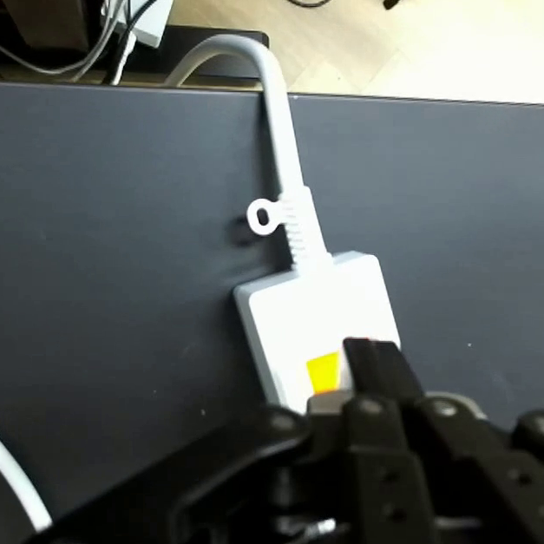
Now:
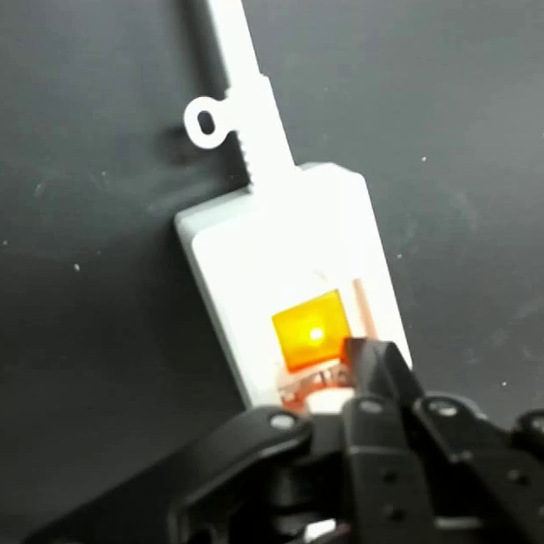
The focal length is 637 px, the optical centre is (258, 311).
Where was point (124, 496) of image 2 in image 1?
on the gripper
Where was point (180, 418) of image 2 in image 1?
hidden
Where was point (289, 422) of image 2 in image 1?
on the gripper
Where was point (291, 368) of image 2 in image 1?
hidden
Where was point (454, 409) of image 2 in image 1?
on the gripper
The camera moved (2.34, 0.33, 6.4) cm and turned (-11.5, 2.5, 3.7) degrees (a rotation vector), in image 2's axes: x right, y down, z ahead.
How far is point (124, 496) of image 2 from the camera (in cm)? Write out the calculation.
Same point in image 1: it moves with the camera, so can't triangulate
Estimated depth ~ 9.9 cm
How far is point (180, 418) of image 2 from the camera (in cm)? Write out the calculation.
Same point in image 1: hidden, so can't triangulate
Estimated depth ~ 22.5 cm
